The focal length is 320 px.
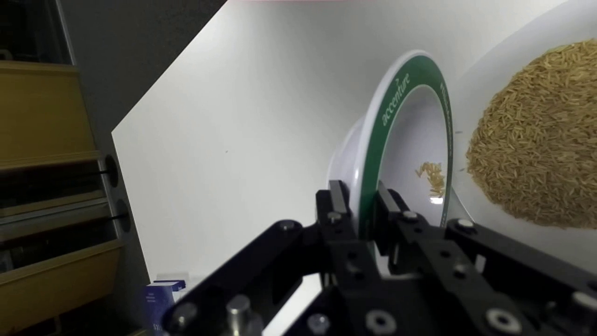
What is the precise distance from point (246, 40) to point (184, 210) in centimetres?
43.0

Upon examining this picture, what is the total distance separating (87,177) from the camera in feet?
12.004

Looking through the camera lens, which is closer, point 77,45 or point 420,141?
point 420,141

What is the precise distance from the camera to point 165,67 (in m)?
2.335

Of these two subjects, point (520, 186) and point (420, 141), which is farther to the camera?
point (520, 186)

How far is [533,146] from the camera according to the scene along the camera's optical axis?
27.4 centimetres

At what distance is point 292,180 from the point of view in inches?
19.83

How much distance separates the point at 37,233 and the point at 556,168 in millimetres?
4270

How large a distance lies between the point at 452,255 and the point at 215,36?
1.920 feet

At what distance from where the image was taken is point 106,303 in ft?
13.788

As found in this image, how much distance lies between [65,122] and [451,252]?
13.835 feet

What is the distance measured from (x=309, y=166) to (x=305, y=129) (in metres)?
0.054

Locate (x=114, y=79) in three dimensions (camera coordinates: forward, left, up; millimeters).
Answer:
(3015, 1695, 835)

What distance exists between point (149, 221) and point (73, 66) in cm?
366.0

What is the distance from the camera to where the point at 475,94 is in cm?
30.9

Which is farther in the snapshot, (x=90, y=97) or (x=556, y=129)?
(x=90, y=97)

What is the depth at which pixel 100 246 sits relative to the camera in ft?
11.321

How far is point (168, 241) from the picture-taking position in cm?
84.7

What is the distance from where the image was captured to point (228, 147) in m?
0.605

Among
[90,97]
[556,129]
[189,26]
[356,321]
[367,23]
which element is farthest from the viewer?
[90,97]

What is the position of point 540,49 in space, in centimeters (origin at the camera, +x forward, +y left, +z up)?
(26.0, -20.1, 9.6)

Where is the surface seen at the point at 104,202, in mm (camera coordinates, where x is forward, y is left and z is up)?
(3721, 2201, -405)

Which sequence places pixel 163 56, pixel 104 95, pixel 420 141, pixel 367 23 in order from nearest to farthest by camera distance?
pixel 420 141 → pixel 367 23 → pixel 163 56 → pixel 104 95
